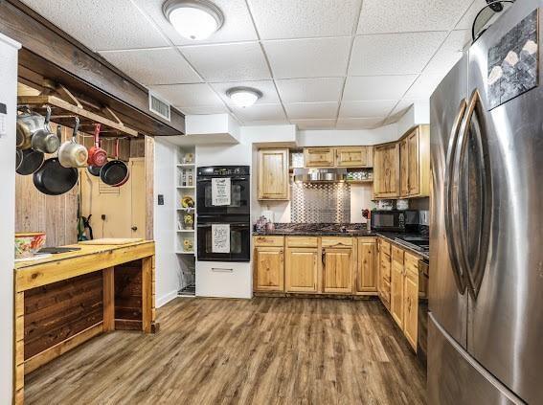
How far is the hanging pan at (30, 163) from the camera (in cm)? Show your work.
Edges: (31, 149), (24, 175)
Actual size ≈ 19.3 cm
Size in the image = sqrt((31 - 24)^2 + (175 - 149)^2) = 27 px
Focal length ≈ 320 px
Depth = focal length * actual size / size in the image = 320 * 19.3 / 27 = 228.7 cm
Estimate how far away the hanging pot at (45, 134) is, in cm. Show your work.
Edges: (47, 106), (47, 154)
Actual size ≈ 29.7 cm
Size in the image = 154 - 106 = 48 px
Depth = focal length * actual size / size in the image = 320 * 29.7 / 48 = 198.0 cm
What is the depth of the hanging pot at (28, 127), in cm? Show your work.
Edges: (26, 109), (26, 149)
Actual size ≈ 24.7 cm
Size in the image = 149 - 109 = 40 px
Depth = focal length * actual size / size in the image = 320 * 24.7 / 40 = 197.6 cm
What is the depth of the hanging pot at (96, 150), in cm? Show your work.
Edges: (99, 123), (96, 167)
Actual size ≈ 33.0 cm
Size in the image = sqrt((99 - 96)^2 + (167 - 123)^2) = 44 px
Depth = focal length * actual size / size in the image = 320 * 33.0 / 44 = 240.0 cm
